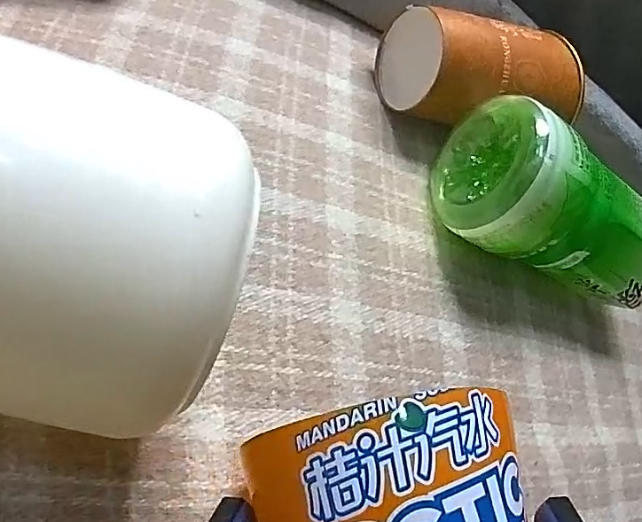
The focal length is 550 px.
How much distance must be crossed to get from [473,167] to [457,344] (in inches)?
2.84

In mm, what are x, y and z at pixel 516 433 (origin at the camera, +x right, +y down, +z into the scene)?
(77, 68, 199)

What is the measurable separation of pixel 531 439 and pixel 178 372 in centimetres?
16.4

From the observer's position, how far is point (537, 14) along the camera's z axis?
32.6 centimetres

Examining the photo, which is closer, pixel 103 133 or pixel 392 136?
pixel 103 133

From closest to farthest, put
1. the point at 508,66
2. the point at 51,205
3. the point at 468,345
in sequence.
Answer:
the point at 51,205 → the point at 468,345 → the point at 508,66

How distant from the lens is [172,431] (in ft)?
0.44

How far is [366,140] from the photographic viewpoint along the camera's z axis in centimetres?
23.5

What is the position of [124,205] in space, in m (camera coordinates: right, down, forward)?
(-0.031, -0.010, 0.081)

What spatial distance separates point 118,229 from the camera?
8.1cm

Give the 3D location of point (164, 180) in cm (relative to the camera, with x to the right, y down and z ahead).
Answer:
(-2.5, -1.4, 8.6)

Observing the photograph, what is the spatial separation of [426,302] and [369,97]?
0.11 metres

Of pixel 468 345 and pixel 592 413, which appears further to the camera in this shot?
pixel 592 413

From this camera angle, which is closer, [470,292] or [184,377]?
[184,377]

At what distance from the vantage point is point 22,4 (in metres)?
0.17

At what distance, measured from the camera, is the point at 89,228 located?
78 mm

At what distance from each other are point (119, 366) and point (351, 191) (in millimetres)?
143

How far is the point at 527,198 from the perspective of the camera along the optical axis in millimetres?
191

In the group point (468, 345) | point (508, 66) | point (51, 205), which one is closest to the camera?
point (51, 205)

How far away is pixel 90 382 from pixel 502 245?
168mm

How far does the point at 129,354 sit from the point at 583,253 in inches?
7.67

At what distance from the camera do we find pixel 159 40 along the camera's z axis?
0.20 meters

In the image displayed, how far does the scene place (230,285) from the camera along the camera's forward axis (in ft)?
0.30
